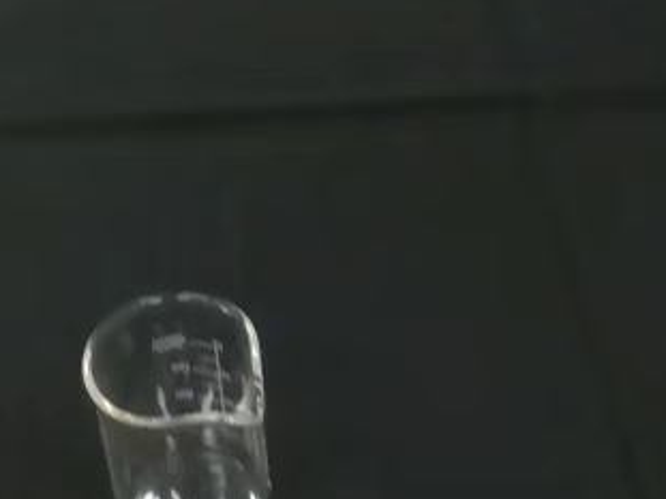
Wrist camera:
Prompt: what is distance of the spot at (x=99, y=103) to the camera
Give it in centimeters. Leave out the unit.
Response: 76.7

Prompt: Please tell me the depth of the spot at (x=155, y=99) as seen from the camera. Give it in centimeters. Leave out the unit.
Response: 77.0

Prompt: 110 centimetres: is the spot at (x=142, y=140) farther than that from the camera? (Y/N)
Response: N

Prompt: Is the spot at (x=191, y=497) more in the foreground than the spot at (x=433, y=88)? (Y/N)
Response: Y

